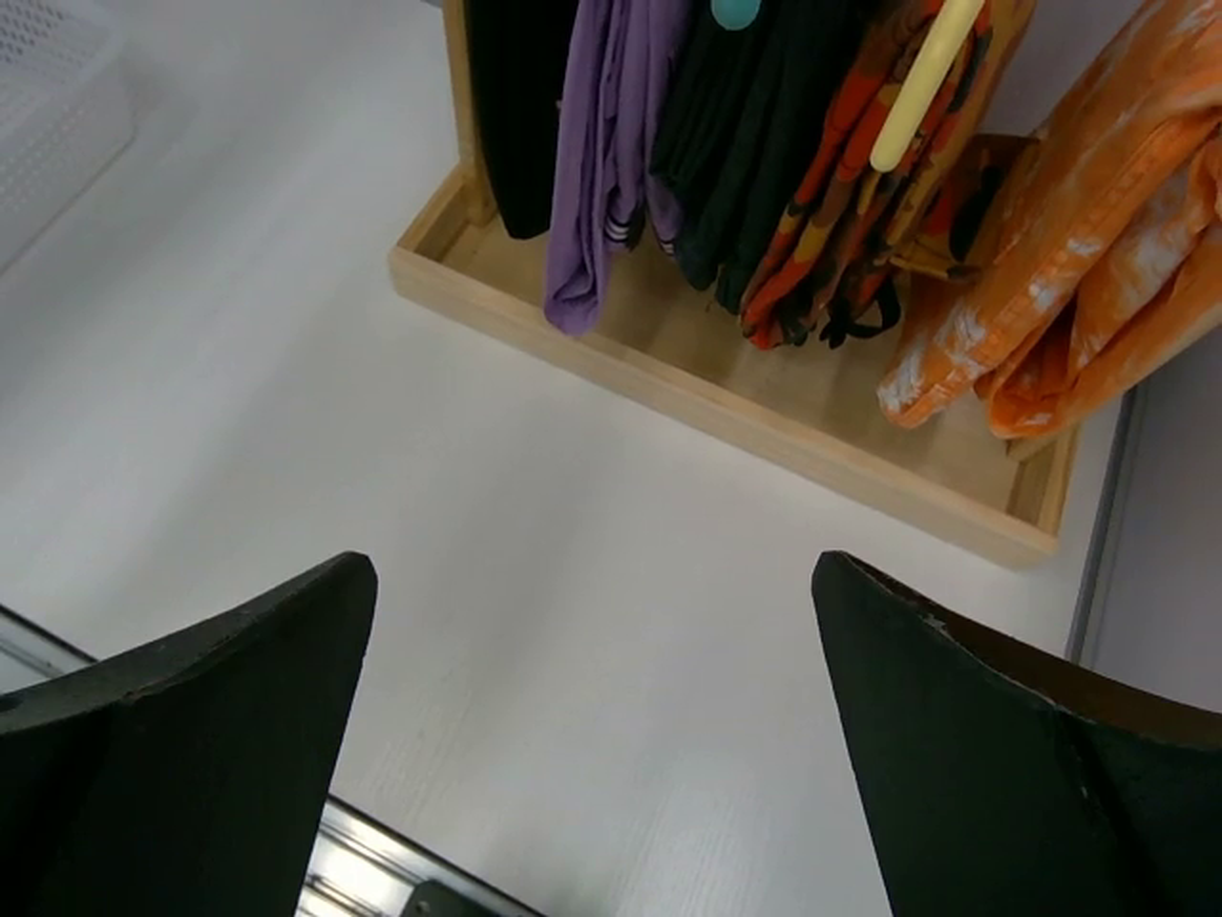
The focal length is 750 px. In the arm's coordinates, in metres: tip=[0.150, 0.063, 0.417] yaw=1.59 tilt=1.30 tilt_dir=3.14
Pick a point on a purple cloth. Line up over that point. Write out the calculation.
Purple cloth: at (625, 46)
Going straight down, the gripper lands at: (555, 734)
Error right in the picture ≈ 0.021 m
Error up in the picture ≈ 0.297 m
Picture right, in the arm's axes = (cos(yaw), sin(yaw)) = (cos(1.59), sin(1.59)) = (-0.019, 1.000)
Picture up, in the arm's axes = (-sin(yaw), cos(yaw)) = (-1.000, -0.019)
Move = error right · picture right + error up · picture up = 0.021 · (-0.019, 1.000) + 0.297 · (-1.000, -0.019) = (-0.297, 0.015) m
Target = tip + move = (0.150, 0.063) + (-0.297, 0.015) = (-0.147, 0.078) m
Length of the move = √((-0.297)² + 0.015²) = 0.297 m
Already lined up (within 0.02 m)? 0.297 ≥ 0.02, so no
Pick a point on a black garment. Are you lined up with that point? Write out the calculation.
Black garment: at (516, 39)
Going straight down, the gripper lands at: (555, 734)
Error right in the picture ≈ -0.036 m
Error up in the picture ≈ 0.338 m
Picture right, in the arm's axes = (cos(yaw), sin(yaw)) = (cos(1.59), sin(1.59)) = (-0.019, 1.000)
Picture up, in the arm's axes = (-sin(yaw), cos(yaw)) = (-1.000, -0.019)
Move = error right · picture right + error up · picture up = -0.036 · (-0.019, 1.000) + 0.338 · (-1.000, -0.019) = (-0.337, -0.042) m
Target = tip + move = (0.150, 0.063) + (-0.337, -0.042) = (-0.187, 0.021) m
Length of the move = √((-0.337)² + (-0.042)²) = 0.340 m
Lined up (within 0.02 m)? 0.340 ≥ 0.02, so no
